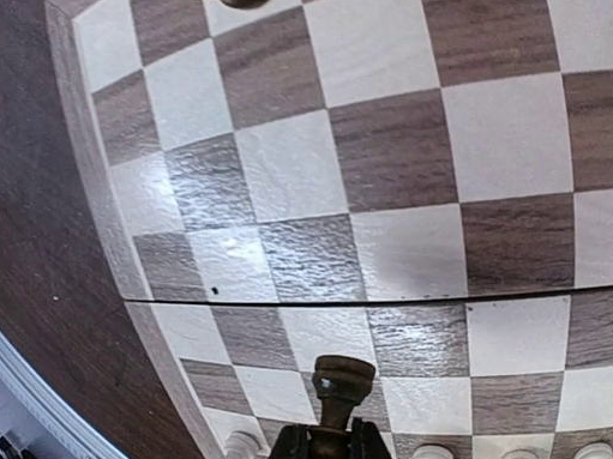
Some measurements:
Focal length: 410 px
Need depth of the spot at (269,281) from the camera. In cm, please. 13.3 cm
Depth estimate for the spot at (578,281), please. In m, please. 0.093 m
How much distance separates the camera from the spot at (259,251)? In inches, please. 5.1 in
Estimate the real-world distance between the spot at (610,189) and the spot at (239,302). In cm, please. 12.2 cm
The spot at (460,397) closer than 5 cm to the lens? No
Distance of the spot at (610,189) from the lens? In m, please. 0.082 m
